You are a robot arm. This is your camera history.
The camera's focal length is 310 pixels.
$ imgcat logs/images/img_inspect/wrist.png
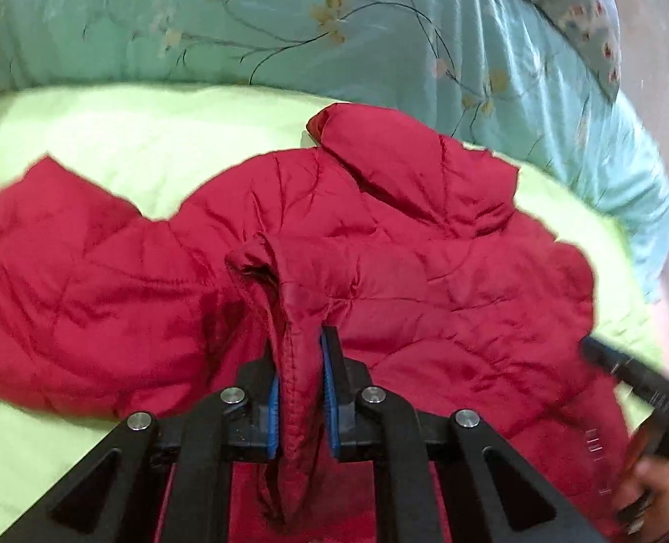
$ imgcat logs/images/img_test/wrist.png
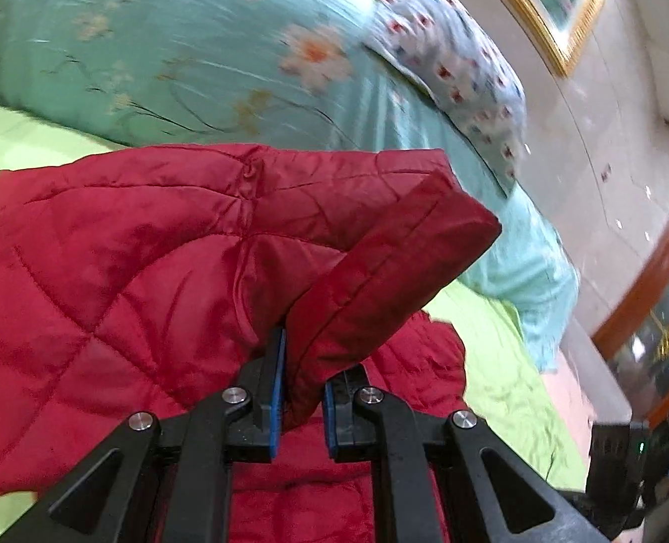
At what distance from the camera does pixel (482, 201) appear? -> 66.4 cm.
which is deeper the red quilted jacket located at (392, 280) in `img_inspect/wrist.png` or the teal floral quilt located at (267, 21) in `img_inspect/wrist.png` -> The teal floral quilt.
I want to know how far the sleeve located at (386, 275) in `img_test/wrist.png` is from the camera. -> 8.8 cm.
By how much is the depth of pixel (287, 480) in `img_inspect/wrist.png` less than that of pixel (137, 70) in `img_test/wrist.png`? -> 16.3 cm.
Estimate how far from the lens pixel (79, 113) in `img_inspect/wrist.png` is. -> 22.2 cm.
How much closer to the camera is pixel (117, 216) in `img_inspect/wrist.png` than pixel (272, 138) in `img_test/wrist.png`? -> 23.4 cm.
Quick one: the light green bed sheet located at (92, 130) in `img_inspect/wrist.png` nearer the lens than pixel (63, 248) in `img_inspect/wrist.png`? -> No.
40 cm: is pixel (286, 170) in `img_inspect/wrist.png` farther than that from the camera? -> No.
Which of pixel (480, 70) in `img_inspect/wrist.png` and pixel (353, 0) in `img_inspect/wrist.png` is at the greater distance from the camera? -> Pixel (480, 70) in `img_inspect/wrist.png`.
